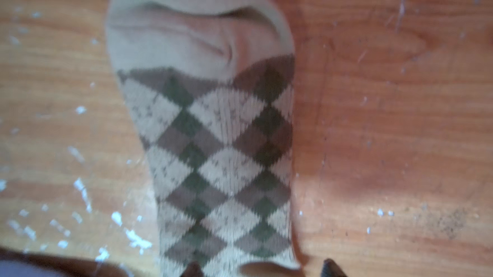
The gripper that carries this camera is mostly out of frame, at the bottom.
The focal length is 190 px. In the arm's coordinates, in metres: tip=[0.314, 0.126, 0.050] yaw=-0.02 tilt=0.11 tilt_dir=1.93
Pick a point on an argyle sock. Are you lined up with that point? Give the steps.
Argyle sock: pixel (202, 58)
Spot straight below the gripper: (262, 234)
Error right in the image ≈ -0.025 m
Error up in the image ≈ 0.091 m
Image right, in the arm's axes = (cos(yaw), sin(yaw)) = (cos(-0.02), sin(-0.02)) = (1.000, -0.020)
Image up, in the arm's axes = (-sin(yaw), cos(yaw)) = (0.020, 1.000)
Move = error right * image right + error up * image up = -0.025 * (1.000, -0.020) + 0.091 * (0.020, 1.000) = (-0.023, 0.091) m
Goal = tip + move = (0.314, 0.126) + (-0.023, 0.091) = (0.291, 0.217) m
Length of the move = sqrt((-0.023)^2 + 0.091^2) = 0.094 m
Lined up (within 0.02 m)? 0.094 >= 0.02, so no
